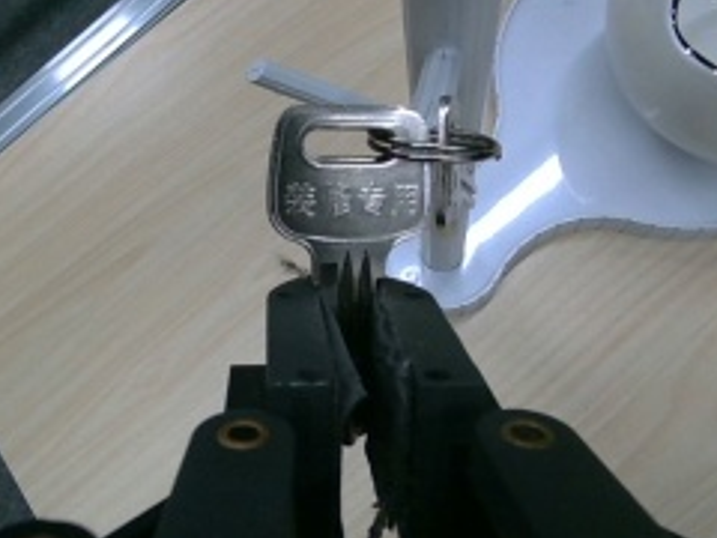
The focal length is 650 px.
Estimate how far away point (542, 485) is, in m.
0.063
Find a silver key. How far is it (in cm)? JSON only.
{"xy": [342, 201], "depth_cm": 11.3}
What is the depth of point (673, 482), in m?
0.278
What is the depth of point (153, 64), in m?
0.393
